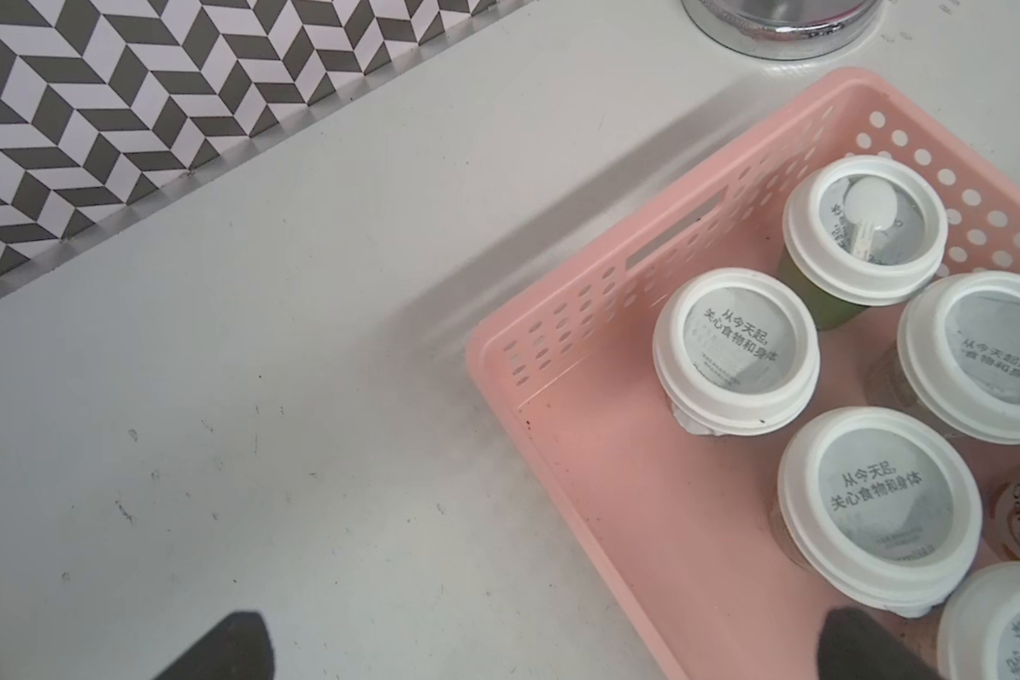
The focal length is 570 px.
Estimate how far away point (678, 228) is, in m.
0.320
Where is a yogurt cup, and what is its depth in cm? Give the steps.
Pixel: (736, 345)
Edges: (736, 268), (736, 434)
Apparent size = 434 − 268 = 166 px
Physical size ≈ 7.1 cm
Depth = focal length × physical size / apparent size = 570 × 7.1 / 166 = 24.4 cm
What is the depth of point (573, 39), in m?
0.441
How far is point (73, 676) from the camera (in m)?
0.294
